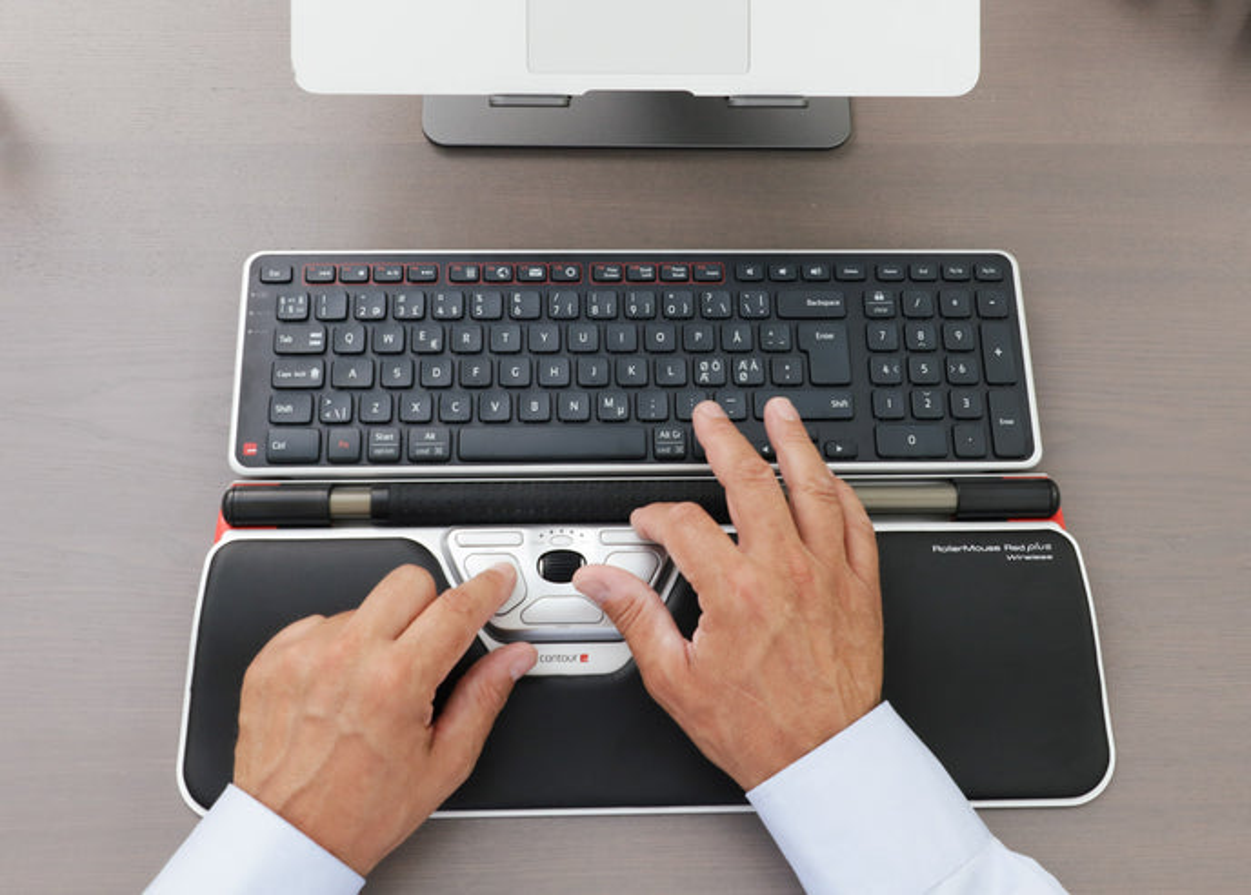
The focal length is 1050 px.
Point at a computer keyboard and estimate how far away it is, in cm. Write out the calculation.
Location: (630, 361)
Edges: (237, 372), (1028, 355)
Size in the image = sqrt((1028 - 237)^2 + (372 - 355)^2) = 791 px
True size ≈ 39.6 cm
Depth = focal length * true size / size in the image = 1050 * 39.6 / 791 = 52.6 cm
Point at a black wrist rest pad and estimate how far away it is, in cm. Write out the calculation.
Location: (624, 752)
Edges: (195, 672), (1097, 679)
Size in the image = sqrt((1097 - 195)^2 + (679 - 672)^2) = 902 px
True size ≈ 42.3 cm
Depth = focal length * true size / size in the image = 1050 * 42.3 / 902 = 49.2 cm
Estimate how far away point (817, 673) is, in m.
0.467
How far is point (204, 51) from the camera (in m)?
0.581
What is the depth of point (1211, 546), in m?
0.523
